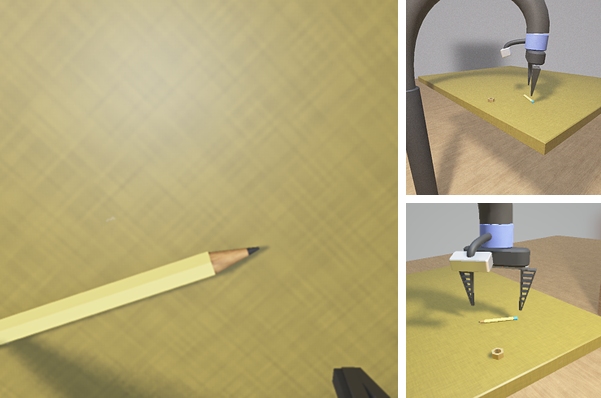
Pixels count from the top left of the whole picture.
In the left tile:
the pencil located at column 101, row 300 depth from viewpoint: 14.6 centimetres
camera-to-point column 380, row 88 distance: 14.1 centimetres
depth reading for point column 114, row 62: 13.5 centimetres
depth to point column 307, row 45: 13.6 centimetres
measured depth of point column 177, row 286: 14.6 centimetres
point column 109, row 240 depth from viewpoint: 14.8 centimetres
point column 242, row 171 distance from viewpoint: 14.5 centimetres
